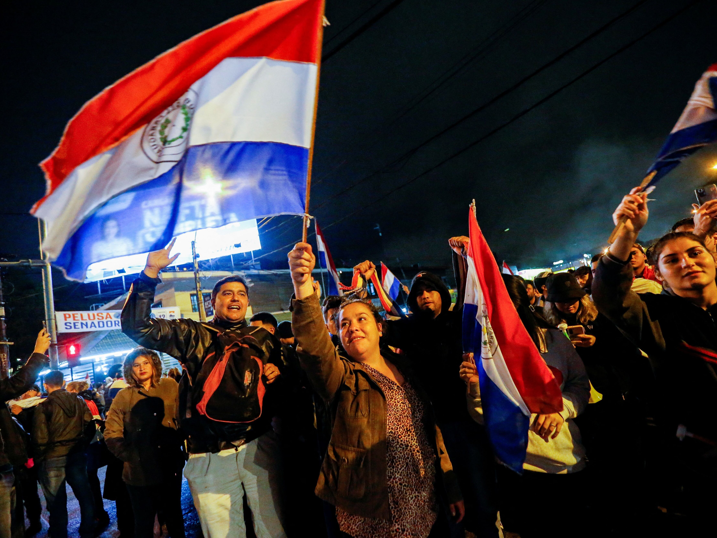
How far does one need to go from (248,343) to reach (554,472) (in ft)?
8.10

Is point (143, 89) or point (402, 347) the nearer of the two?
point (143, 89)

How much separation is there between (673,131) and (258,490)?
3.82 meters

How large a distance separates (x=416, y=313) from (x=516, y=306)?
1.02 metres

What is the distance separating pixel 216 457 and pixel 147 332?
1062 mm

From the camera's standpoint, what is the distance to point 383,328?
3.75 meters

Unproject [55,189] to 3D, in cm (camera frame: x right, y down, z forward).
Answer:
(-196, -51, 253)

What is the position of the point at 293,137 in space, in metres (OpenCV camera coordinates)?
(-0.43, -0.89, 2.58)

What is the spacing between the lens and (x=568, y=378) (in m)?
2.78

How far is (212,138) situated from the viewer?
8.57 ft

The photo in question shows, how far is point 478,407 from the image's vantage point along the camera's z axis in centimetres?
282

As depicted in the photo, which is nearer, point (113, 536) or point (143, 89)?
point (143, 89)

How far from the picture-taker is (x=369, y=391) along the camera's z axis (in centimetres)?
242

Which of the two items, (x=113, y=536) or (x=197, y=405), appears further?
(x=113, y=536)

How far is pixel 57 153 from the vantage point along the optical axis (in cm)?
260

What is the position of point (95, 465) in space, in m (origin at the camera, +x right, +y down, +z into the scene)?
(-4.00, 2.99, 5.95)

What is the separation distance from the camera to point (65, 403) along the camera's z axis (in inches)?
202

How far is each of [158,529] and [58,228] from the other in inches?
171

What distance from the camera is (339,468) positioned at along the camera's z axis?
2.27 metres

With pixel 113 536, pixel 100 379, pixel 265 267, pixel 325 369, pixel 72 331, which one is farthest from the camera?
pixel 265 267

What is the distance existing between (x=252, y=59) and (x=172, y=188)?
3.37ft

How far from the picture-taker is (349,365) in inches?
97.0

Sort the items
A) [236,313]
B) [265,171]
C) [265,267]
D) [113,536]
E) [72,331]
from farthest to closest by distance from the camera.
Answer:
[265,267] > [72,331] > [113,536] > [236,313] > [265,171]
